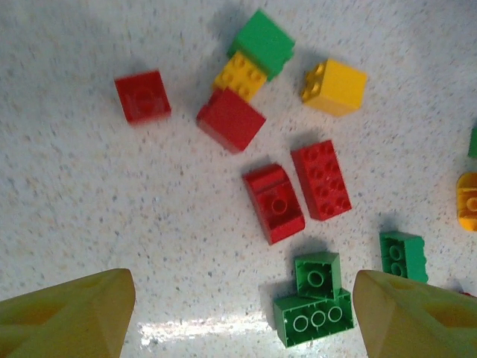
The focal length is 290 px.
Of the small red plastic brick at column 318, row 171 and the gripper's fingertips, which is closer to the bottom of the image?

The gripper's fingertips.

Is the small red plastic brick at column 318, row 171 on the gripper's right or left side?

Right.

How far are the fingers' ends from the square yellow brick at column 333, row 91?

~7.4 inches.

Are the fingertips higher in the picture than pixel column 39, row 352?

Yes.

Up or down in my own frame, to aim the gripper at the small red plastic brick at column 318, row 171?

Down.

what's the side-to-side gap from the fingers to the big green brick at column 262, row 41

0.5 inches right.

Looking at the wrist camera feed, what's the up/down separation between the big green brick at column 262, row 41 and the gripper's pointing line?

2.6 inches up.

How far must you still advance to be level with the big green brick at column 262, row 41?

~6.8 inches.

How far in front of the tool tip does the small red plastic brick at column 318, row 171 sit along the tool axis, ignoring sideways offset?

~6.0 inches.

